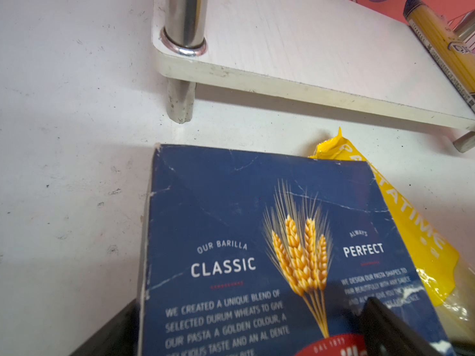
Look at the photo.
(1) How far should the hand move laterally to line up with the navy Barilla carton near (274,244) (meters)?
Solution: right by 0.012
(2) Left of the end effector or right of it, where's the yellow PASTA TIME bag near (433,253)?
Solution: right
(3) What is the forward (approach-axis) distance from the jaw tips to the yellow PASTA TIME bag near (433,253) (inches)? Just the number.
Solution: 2.6
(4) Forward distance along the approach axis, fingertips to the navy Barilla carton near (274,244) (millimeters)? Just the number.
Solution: 19
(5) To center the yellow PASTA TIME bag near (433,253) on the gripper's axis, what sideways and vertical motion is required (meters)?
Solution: right by 0.141 and down by 0.029
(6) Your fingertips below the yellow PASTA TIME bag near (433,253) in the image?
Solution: yes
